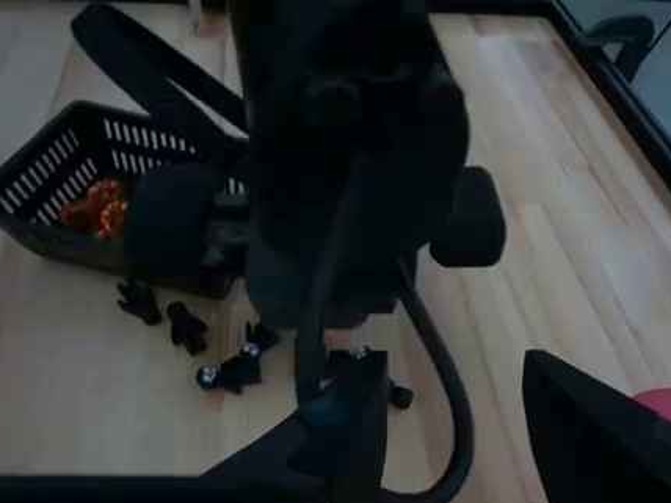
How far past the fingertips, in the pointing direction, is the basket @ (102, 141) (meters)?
0.261 meters
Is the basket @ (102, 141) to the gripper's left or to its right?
left
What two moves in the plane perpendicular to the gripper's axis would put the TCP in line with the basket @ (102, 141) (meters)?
left: 0.218 meters and up: 0.026 meters
